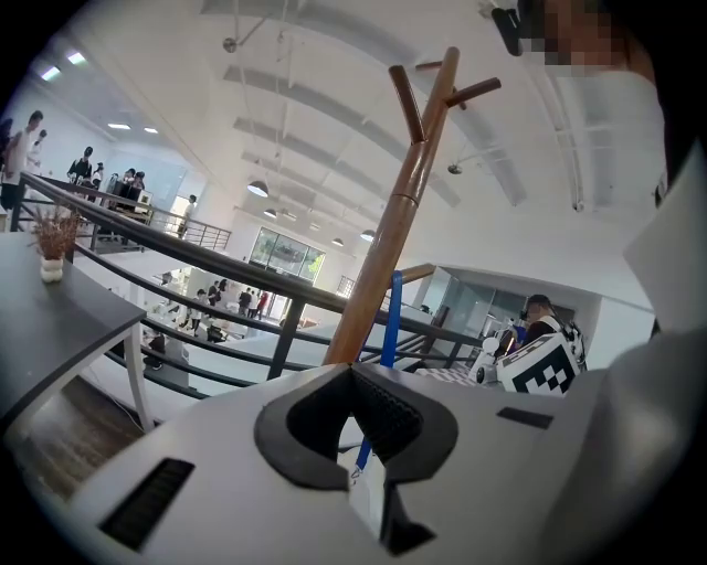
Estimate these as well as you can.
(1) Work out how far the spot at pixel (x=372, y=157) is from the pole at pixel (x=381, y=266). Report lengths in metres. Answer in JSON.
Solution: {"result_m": 4.01}
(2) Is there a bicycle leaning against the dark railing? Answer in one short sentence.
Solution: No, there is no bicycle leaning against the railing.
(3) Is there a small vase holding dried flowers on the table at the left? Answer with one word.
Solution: Yes
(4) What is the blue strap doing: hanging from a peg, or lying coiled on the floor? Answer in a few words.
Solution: Hanging from a peg
